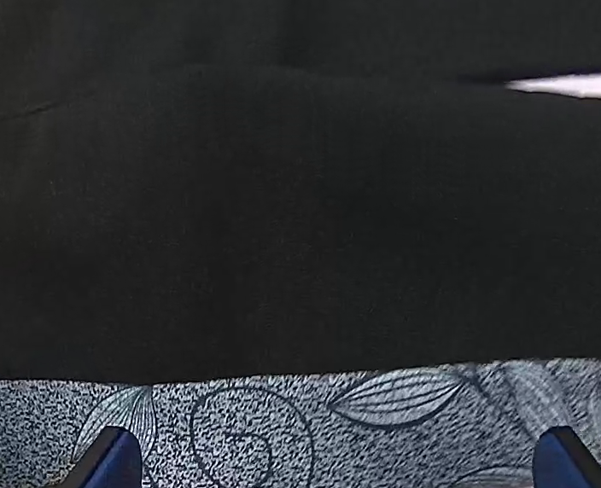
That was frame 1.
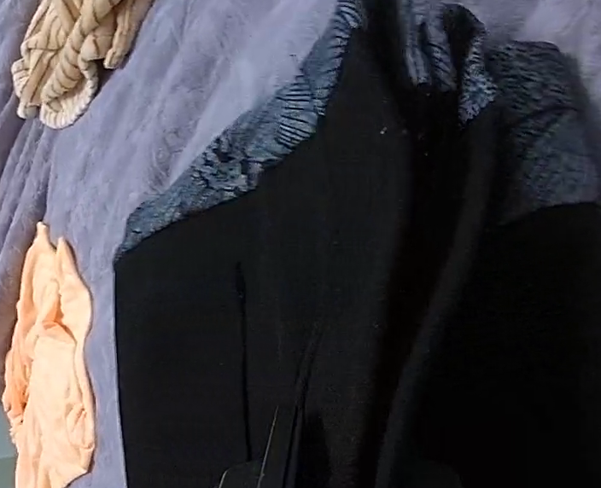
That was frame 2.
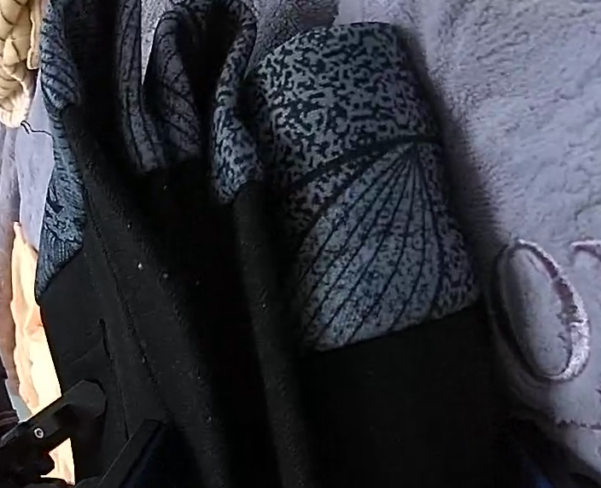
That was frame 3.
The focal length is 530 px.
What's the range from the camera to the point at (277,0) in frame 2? 268 millimeters
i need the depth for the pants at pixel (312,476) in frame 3 81 millimeters
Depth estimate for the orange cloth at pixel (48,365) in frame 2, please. 631 millimeters
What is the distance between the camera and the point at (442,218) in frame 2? 116 millimeters
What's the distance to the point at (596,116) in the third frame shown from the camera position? 63 millimeters
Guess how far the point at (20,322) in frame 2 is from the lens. 737 millimeters
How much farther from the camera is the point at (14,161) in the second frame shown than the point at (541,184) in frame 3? 705 millimeters
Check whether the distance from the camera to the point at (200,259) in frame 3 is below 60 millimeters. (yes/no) No
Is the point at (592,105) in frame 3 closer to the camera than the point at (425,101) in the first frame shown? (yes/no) Yes
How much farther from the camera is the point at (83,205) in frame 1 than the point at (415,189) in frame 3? 126 millimeters
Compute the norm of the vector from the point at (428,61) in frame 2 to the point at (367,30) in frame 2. 20 millimeters
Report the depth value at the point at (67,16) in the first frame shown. 248 millimeters
